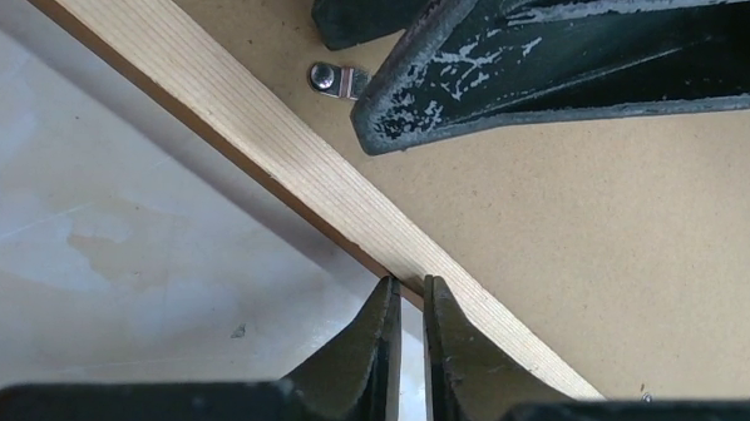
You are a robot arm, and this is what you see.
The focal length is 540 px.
how far sideways is the small metal clip at pixel (338, 82) from the tool tip
Roughly is fine. Tell me briefly. From here, 2 centimetres to the left.
How far is the small metal clip at pixel (338, 82) beyond where the jaws currently end, along the gripper axis? Roughly is fine. Tell me briefly. The small metal clip at pixel (338, 82): 3 centimetres.
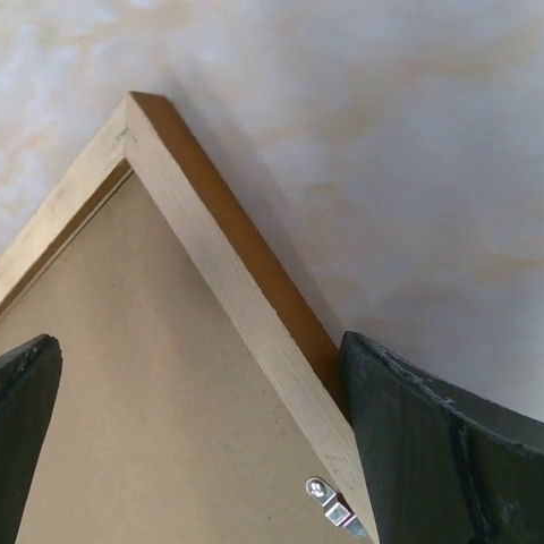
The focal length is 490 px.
how far sideways is the small metal clip from the tool tip
Roughly is fine. Tell me briefly. From here, 5 centimetres to the right.
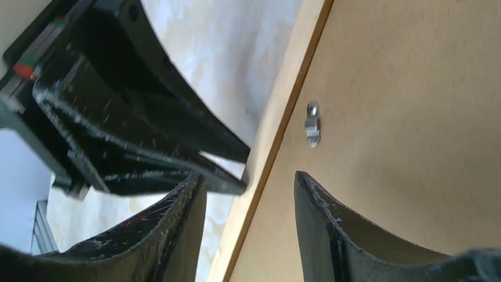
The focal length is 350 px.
how far sideways is the small metal clip from the tool tip
Roughly is fine. Tell me briefly. From here, 3 centimetres to the right.
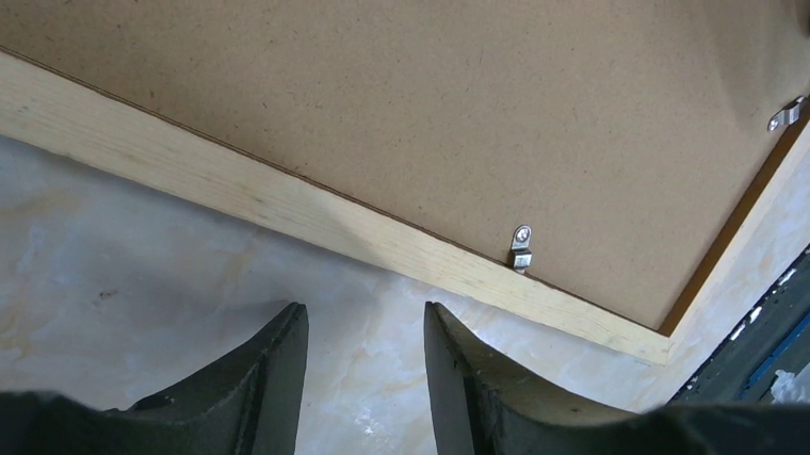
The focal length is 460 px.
how far sideways is the small metal clip at pixel (519, 255) from the tool tip
Roughly is fine. Tell me briefly. From here, 6 centimetres to the right.
